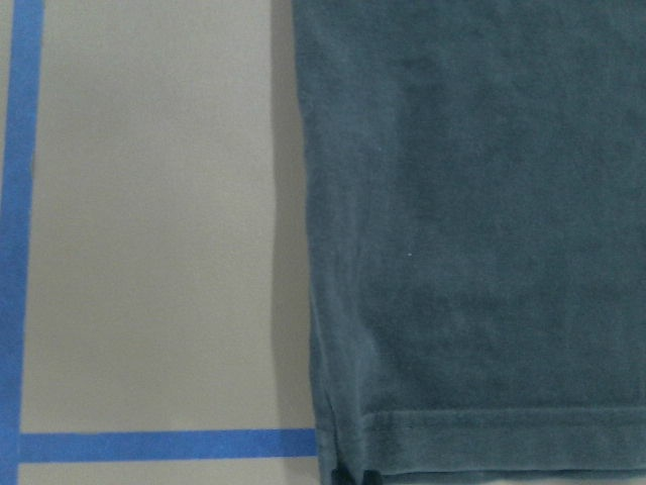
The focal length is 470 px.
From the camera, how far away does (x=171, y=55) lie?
16.9 centimetres

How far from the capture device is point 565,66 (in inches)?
7.28

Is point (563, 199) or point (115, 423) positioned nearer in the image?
point (115, 423)

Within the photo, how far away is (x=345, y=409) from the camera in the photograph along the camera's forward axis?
0.160m

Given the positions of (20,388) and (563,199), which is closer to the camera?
(20,388)

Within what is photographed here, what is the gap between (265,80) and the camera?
0.173 meters

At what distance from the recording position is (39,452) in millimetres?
158

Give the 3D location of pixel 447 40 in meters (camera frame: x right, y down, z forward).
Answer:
(0.048, -0.078, 0.180)

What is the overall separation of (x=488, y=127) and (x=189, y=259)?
0.122 meters

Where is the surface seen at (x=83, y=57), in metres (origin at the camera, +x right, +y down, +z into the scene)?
(-0.085, -0.067, 0.166)

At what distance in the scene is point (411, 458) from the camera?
166 millimetres

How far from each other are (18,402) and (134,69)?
0.122 m

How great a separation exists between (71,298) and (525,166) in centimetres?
17.3

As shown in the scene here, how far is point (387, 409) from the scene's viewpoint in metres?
0.168

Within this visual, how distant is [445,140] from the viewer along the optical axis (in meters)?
0.178

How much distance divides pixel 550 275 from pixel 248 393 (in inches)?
4.76

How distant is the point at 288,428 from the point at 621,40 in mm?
200

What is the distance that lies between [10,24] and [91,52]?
29 mm

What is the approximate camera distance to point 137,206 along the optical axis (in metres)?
0.165

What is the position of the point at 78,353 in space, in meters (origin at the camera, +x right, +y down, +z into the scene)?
(-0.084, 0.037, 0.161)
